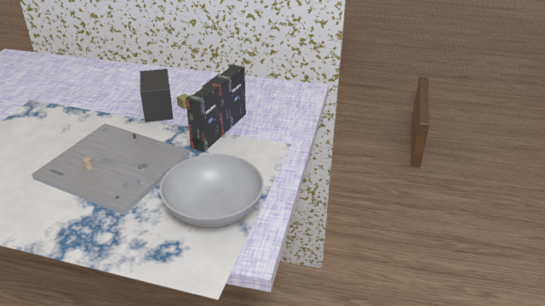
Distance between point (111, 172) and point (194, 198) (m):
0.159
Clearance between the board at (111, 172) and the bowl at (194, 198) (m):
0.045
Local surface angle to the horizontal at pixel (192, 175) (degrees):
50
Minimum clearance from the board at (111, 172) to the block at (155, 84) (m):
0.051
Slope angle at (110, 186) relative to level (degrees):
0
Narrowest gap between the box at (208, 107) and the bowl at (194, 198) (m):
0.072
